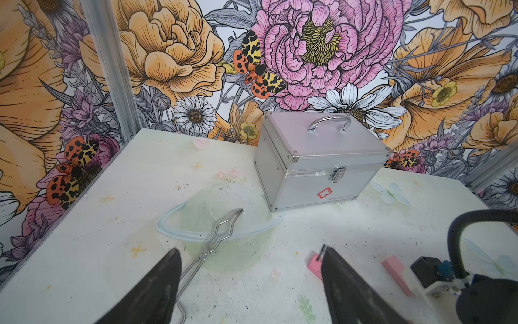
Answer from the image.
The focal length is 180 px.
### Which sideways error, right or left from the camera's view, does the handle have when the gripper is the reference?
Right.

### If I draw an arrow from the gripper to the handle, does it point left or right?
Right.

